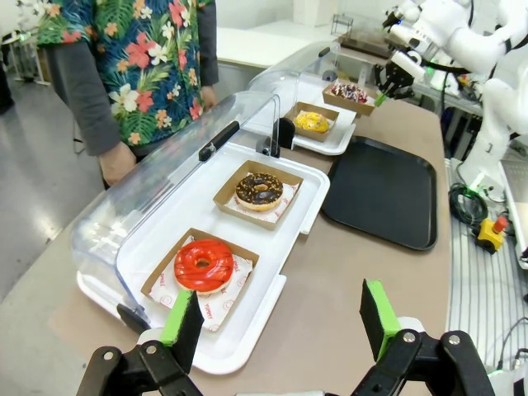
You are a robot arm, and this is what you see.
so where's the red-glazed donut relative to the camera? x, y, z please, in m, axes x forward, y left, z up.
(0.458, 0.094, -0.096)

